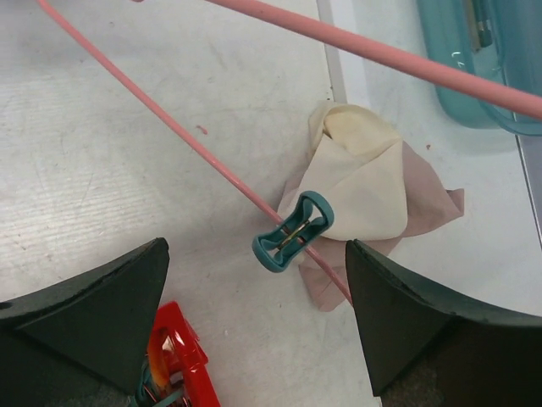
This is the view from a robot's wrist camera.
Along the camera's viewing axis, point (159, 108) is 10.6 inches out.
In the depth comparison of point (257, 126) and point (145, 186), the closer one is point (145, 186).
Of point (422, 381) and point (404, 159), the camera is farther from point (404, 159).
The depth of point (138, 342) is 4.5 inches.
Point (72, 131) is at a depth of 9.6 inches.
